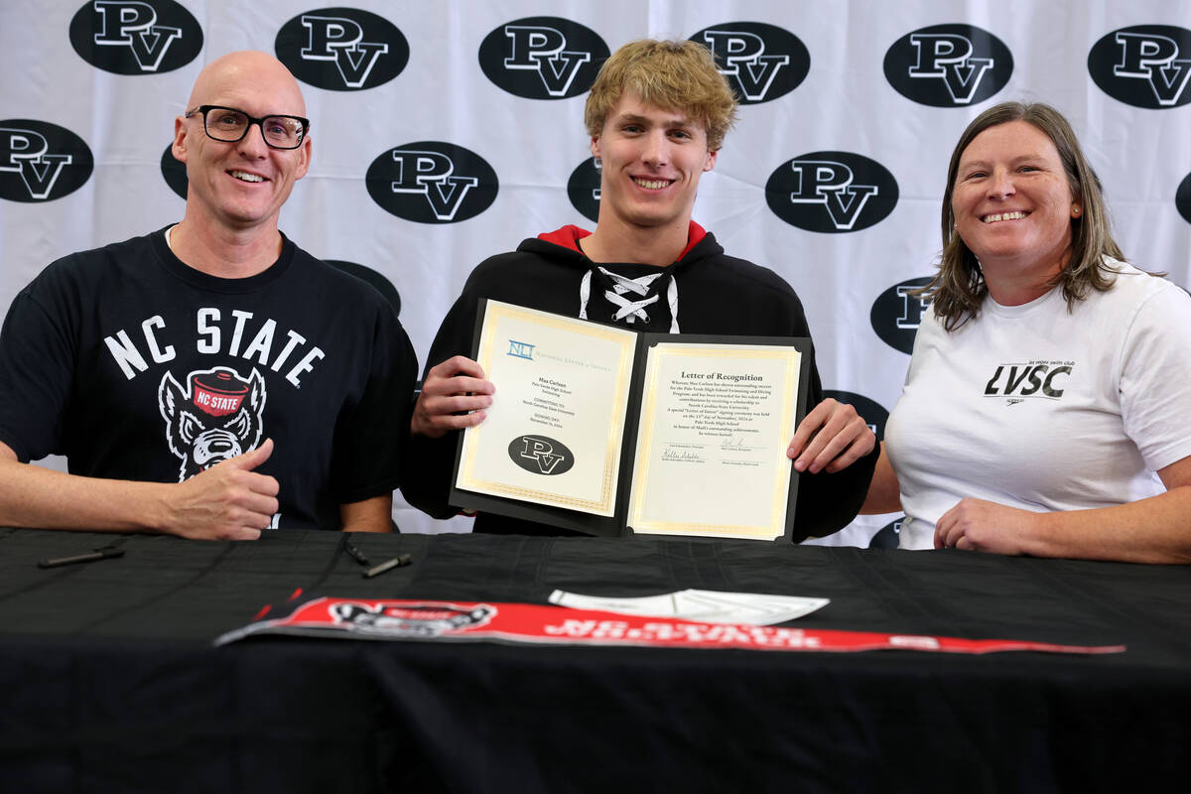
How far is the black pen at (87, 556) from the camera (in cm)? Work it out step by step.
Edge pixels: (38, 566), (124, 550)
Actual span across the view ≈ 11.8 cm
Span in the image = sqrt((124 - 38)^2 + (566 - 550)^2) = 87 px
Focal length ≈ 930 px
Distance = focal length * actual span / span in the image = 930 * 11.8 / 87 = 126.1 cm
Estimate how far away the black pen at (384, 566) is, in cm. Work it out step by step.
Edge pixels: (362, 575), (411, 557)
Actual span across the view ≈ 7.1 cm
Span in the image = sqrt((411 - 362)^2 + (575 - 557)^2) = 52 px
Distance = focal length * actual span / span in the image = 930 * 7.1 / 52 = 127.0 cm
